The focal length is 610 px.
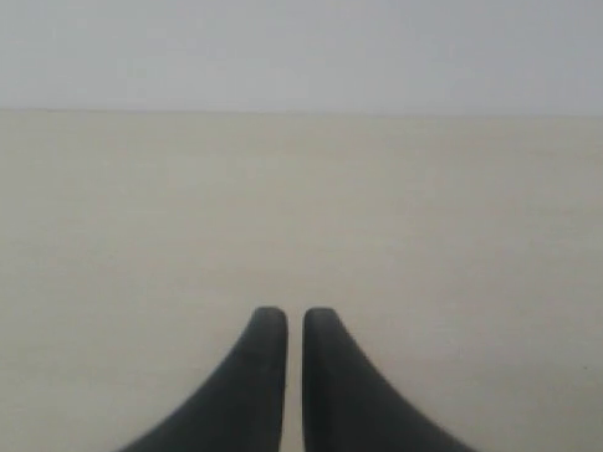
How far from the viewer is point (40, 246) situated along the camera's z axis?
497 mm

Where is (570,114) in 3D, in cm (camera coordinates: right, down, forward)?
(29.3, -12.2, 66.9)

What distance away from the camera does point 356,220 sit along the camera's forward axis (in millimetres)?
509

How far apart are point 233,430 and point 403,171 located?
520 mm

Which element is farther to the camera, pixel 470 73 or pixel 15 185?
pixel 470 73

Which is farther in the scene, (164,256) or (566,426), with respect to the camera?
(164,256)

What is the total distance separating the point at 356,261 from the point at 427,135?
237 mm

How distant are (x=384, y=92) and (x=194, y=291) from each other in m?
0.350

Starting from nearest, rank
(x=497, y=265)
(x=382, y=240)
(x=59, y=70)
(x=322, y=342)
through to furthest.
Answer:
(x=322, y=342), (x=497, y=265), (x=382, y=240), (x=59, y=70)

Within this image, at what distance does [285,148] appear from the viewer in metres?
0.629

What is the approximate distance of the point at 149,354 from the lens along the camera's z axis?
389mm

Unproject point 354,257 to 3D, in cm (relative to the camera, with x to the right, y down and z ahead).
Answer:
(4.1, 2.4, 46.5)

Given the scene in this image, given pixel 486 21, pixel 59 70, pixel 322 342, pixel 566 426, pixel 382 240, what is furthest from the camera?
pixel 59 70

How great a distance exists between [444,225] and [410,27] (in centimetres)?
24.6

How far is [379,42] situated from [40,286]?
0.410 metres

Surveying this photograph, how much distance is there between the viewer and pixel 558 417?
1.104ft

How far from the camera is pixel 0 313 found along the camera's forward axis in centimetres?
42.8

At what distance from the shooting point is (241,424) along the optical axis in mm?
74

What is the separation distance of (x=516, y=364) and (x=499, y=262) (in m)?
0.103

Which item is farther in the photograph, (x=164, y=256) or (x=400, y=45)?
(x=400, y=45)

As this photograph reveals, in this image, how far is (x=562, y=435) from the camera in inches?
12.88

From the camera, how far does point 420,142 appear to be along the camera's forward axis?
2.064 ft

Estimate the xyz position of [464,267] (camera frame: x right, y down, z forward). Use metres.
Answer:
(0.119, 0.030, 0.450)
